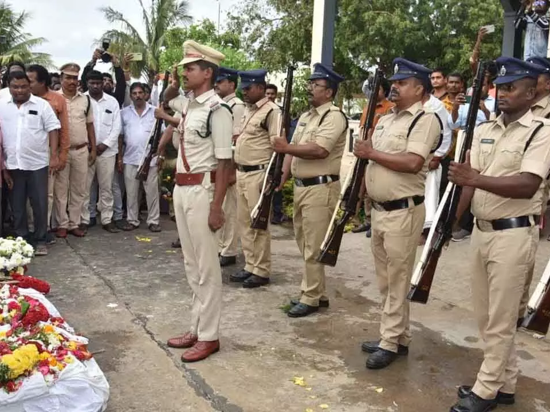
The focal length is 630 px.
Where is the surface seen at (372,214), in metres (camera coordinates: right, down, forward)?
(0.72, 0.06, 4.60)

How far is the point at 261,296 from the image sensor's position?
20.0 feet

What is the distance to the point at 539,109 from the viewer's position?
5268 mm

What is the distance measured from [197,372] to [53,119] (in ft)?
14.5

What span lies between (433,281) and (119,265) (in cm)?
341

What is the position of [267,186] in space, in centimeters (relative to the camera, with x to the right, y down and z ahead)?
(-7, -18, 590)

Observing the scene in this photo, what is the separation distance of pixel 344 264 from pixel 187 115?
3491 millimetres

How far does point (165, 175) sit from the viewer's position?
10.1 meters

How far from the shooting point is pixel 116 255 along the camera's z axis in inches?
297

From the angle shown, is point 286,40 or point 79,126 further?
point 286,40

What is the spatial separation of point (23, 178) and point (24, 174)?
5 cm

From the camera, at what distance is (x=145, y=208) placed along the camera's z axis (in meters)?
10.4

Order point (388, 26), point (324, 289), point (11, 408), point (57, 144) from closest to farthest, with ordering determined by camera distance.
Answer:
point (11, 408) < point (324, 289) < point (57, 144) < point (388, 26)

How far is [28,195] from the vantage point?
761 cm

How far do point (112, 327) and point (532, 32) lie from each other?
19.0 ft

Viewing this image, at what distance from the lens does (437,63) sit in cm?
2683

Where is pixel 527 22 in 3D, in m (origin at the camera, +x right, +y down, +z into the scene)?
(3.09, -2.25, 7.61)

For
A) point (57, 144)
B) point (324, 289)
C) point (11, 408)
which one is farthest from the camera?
point (57, 144)

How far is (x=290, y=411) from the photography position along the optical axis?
3.74m

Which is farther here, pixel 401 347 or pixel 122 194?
pixel 122 194

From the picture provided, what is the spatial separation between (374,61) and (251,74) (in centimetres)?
1971

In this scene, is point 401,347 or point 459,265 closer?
point 401,347

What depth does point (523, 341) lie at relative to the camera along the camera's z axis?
490 cm
